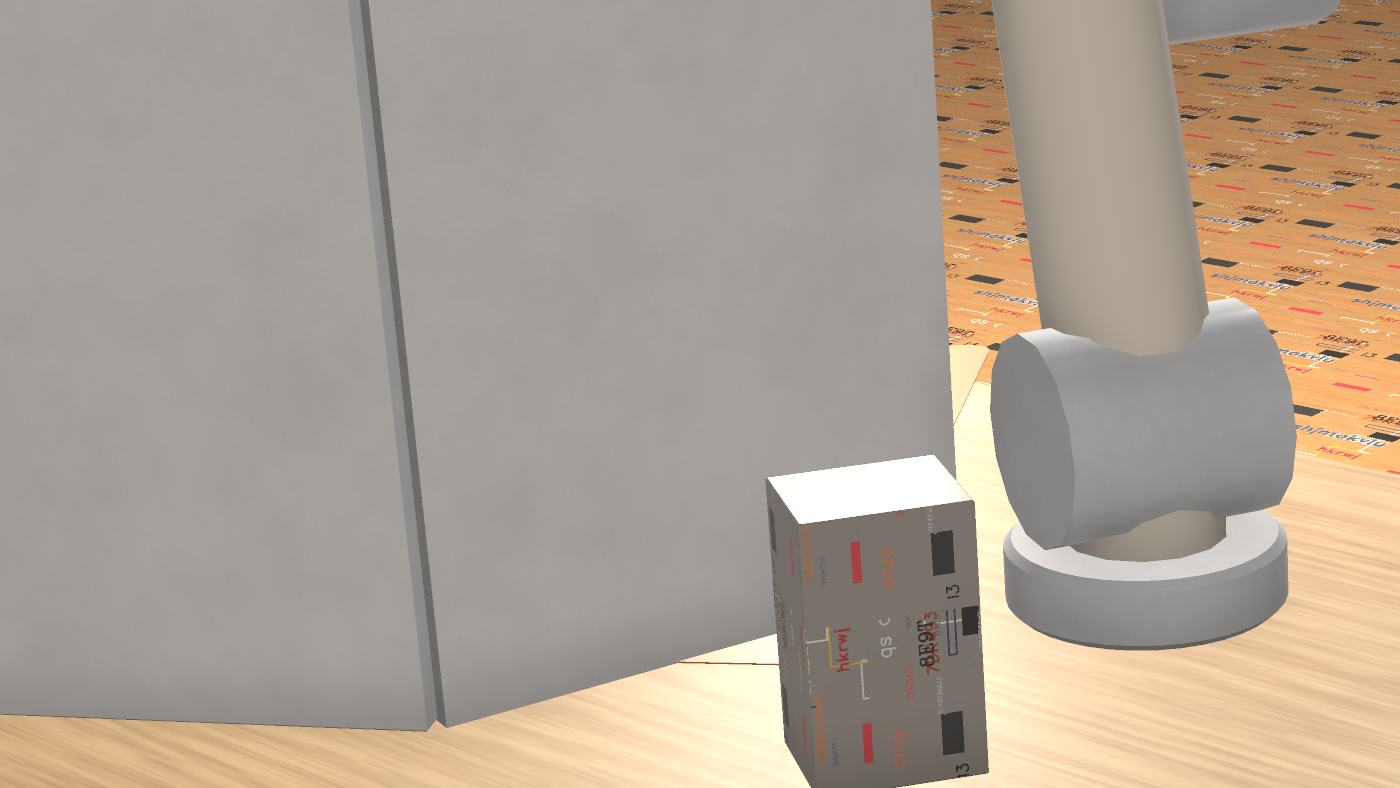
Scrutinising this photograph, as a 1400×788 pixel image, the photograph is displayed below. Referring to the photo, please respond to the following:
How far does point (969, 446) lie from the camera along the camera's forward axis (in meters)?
1.834

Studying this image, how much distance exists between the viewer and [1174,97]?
5.098 feet

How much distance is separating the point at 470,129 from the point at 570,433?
0.504 feet

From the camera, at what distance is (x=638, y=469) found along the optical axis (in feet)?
5.027

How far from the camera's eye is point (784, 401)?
1562 millimetres

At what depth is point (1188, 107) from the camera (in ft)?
18.887

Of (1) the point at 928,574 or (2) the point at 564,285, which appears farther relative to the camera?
(2) the point at 564,285

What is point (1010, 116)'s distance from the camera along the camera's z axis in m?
1.568

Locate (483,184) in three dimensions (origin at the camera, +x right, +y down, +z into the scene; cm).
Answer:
(-9.6, -9.3, 145.8)

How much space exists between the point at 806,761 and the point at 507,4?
1.164 ft

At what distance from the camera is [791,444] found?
61.82 inches

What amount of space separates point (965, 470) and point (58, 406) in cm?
52.8

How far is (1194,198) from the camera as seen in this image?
5.182 meters

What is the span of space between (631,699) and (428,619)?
103mm

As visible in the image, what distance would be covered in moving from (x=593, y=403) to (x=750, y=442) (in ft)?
0.290

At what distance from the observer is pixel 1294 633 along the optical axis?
154.7cm

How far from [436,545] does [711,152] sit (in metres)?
0.219

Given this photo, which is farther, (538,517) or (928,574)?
(538,517)

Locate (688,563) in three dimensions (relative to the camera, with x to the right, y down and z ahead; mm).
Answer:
(-5, 80, 1558)

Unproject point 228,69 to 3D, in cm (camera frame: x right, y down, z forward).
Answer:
(-20.4, -14.1, 142.7)
